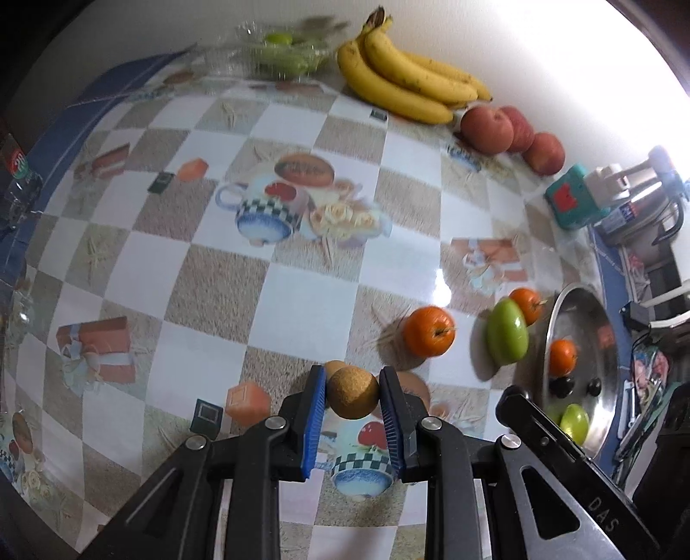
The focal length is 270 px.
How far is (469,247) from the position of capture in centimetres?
22.9

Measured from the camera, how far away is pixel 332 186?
0.209 m

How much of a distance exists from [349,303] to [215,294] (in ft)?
0.311

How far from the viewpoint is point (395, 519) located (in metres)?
0.151

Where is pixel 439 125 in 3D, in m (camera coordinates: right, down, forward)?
(0.120, -0.238, 0.280)

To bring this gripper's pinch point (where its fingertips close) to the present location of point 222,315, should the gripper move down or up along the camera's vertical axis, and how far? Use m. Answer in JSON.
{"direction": "up", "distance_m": 0.027}

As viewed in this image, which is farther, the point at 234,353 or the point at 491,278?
the point at 491,278

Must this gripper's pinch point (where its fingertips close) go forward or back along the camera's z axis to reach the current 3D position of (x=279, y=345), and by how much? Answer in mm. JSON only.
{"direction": "forward", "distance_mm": 38}

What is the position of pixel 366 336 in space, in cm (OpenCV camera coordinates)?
(1.2, 2.3, 18.5)

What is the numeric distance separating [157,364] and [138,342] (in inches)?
0.90

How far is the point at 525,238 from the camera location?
0.256 meters

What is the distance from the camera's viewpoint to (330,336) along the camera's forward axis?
179mm

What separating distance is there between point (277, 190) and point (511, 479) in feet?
0.740

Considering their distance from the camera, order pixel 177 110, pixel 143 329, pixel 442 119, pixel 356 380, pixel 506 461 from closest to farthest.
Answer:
1. pixel 506 461
2. pixel 356 380
3. pixel 143 329
4. pixel 177 110
5. pixel 442 119

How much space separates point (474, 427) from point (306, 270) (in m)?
0.184

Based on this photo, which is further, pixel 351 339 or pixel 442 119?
pixel 442 119

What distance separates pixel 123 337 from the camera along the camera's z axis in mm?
140

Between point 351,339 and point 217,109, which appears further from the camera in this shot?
point 217,109

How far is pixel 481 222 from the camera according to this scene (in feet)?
0.793

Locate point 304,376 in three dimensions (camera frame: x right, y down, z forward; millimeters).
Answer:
(-29, 48, 168)

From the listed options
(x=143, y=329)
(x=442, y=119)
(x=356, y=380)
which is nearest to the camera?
(x=356, y=380)

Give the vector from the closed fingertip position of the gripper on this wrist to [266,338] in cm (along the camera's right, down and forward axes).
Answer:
(-5.4, -1.2, 3.7)

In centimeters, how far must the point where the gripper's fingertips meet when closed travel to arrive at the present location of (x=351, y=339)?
5.2

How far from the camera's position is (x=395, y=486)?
160mm

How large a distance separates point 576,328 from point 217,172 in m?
0.439

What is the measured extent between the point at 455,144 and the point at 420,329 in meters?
0.255

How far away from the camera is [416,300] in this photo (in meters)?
0.201
